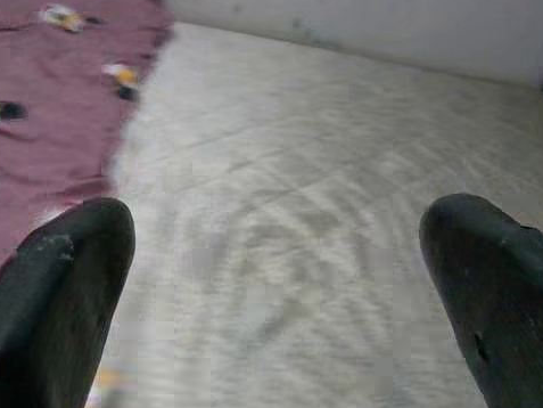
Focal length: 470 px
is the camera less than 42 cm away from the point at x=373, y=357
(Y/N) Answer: N.
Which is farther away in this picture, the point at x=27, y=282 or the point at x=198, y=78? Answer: The point at x=198, y=78.
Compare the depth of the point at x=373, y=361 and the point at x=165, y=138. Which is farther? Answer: The point at x=165, y=138.
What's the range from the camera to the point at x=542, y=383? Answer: 6.7 cm.
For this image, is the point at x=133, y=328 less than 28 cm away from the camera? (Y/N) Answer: N.
